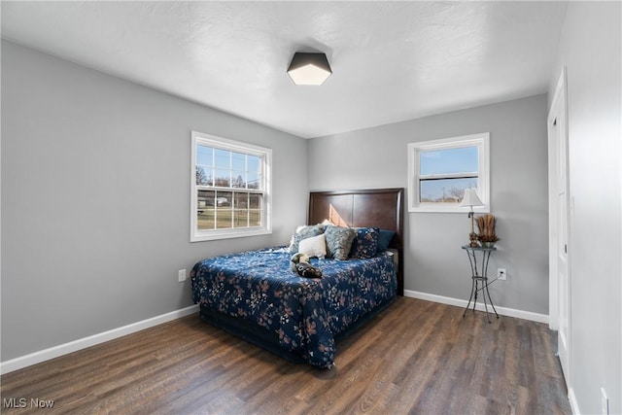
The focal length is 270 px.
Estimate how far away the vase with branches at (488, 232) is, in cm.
311.9
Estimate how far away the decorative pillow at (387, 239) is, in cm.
379.5
